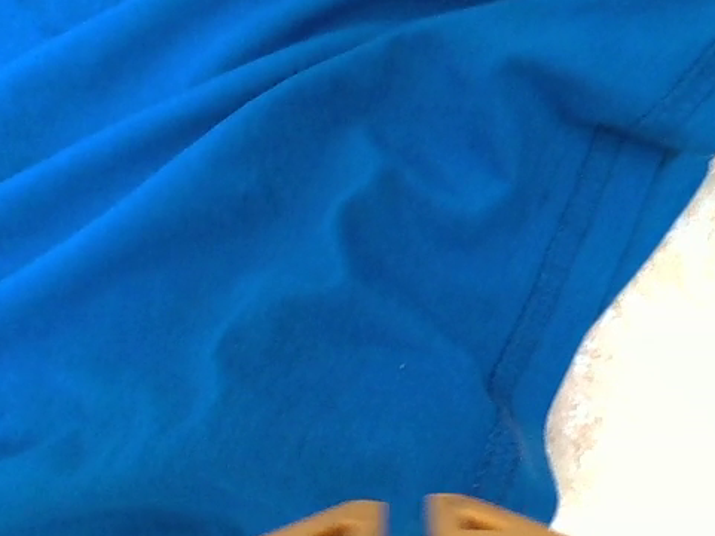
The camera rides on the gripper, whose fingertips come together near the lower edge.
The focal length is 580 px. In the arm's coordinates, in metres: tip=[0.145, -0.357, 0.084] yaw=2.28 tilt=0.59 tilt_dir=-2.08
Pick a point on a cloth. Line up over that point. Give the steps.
Cloth: pixel (287, 226)
Where the gripper would land: (450, 466)
Offset right in the picture ≈ -0.048 m
Offset up in the picture ≈ 0.065 m
Picture right, in the arm's axes = (cos(yaw), sin(yaw)) = (cos(2.28), sin(2.28)) = (-0.651, 0.759)
Picture up, in the arm's axes = (-sin(yaw), cos(yaw)) = (-0.759, -0.651)
Move = offset right * picture right + offset up * picture up = -0.048 * (-0.651, 0.759) + 0.065 * (-0.759, -0.651) = (-0.018, -0.079) m
Goal = tip + move = (0.145, -0.357) + (-0.018, -0.079) = (0.127, -0.436) m
Distance to move = sqrt((-0.018)^2 + (-0.079)^2) = 0.081 m
Lined up to begin with (within 0.02 m)? 0.081 >= 0.02, so no
